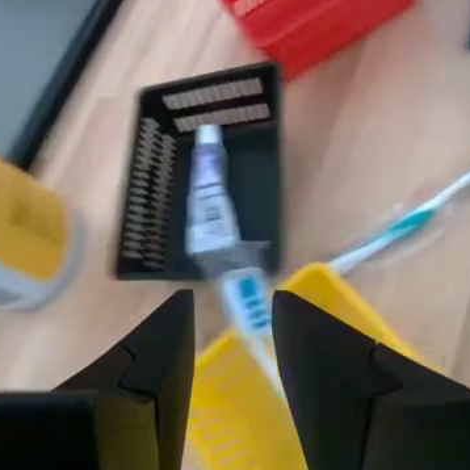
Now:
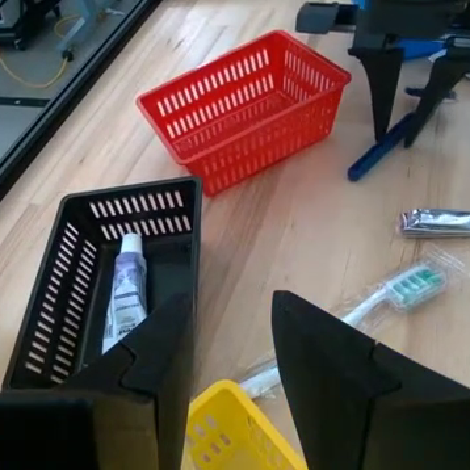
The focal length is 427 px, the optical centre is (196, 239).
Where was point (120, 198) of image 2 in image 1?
[194, 89]
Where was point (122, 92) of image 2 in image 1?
out of view
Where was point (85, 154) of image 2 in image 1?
[149, 39]
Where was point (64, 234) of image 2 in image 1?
[141, 129]
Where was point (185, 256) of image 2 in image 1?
[267, 143]
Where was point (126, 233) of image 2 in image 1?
[204, 123]
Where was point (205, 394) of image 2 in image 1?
[295, 274]
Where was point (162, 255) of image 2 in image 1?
[243, 143]
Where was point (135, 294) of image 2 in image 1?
[218, 184]
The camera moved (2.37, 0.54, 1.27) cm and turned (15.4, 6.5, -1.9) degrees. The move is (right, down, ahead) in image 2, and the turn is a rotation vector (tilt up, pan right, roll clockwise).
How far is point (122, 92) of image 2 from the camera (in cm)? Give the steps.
In image 1: out of view, so can't triangulate
Depth by eye ~ 50.6 cm
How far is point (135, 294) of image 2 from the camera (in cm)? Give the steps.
In image 1: (218, 184)
Lens distortion: small
Without the rotation = (218, 184) rotated by (-15.4, -6.5, 1.9) degrees = (169, 300)
Disparity in x = 169 - 135 = 34 px
Pixels from centre = 169 - 196 = -27 px
Depth = (focal length * move right - pixels from centre * move ahead) / disparity = (427 * 2.37 - (-27) * 1.27) / 34 = (1011.99 - (-34.29)) / 34 = 1046.28 / 34 = 30.8 cm
